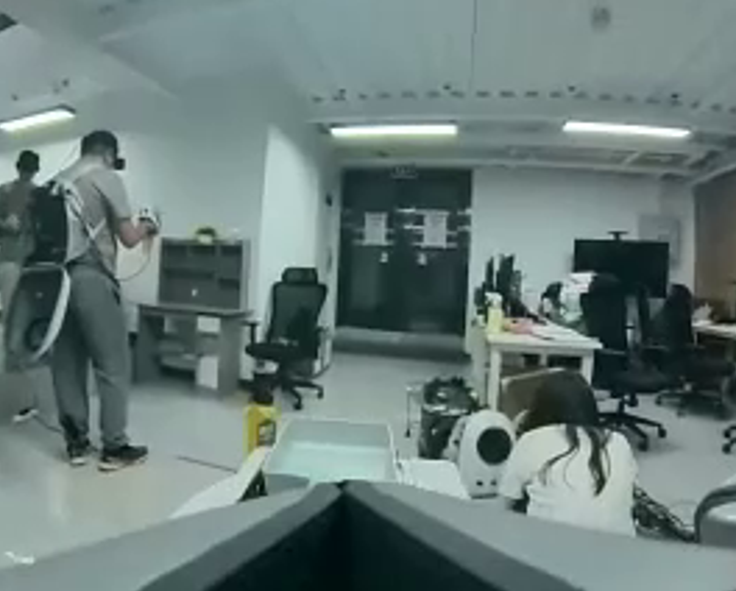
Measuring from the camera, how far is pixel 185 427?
2.480 meters

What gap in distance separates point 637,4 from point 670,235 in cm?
317.4

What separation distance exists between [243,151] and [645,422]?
3.829 meters

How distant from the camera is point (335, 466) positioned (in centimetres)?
56.7

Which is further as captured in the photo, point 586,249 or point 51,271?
point 586,249

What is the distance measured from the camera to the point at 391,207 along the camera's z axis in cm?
478.1

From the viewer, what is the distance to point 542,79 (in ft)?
10.821

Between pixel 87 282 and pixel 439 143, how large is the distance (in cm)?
378.5

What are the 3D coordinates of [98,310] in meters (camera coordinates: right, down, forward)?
(-1.256, 0.087, 1.745)

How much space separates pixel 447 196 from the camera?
4.687m

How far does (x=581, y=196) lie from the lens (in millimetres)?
4529

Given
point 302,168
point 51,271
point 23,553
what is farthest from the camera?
point 302,168

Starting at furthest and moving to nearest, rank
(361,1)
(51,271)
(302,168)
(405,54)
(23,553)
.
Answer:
1. (302,168)
2. (405,54)
3. (361,1)
4. (51,271)
5. (23,553)

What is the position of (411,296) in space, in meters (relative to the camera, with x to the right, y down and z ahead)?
(0.492, 0.019, 4.758)

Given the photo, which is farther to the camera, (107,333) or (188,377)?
(188,377)

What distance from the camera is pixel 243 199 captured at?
341.0 cm

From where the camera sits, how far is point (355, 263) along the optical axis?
4850 mm

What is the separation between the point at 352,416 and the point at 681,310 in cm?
310.4

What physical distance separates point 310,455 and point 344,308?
4287mm

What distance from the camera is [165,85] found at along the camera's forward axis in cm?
318.2

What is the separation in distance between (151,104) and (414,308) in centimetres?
351.2

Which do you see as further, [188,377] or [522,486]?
[188,377]

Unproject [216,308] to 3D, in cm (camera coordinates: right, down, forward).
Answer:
(-123.5, 11.2, 328.7)
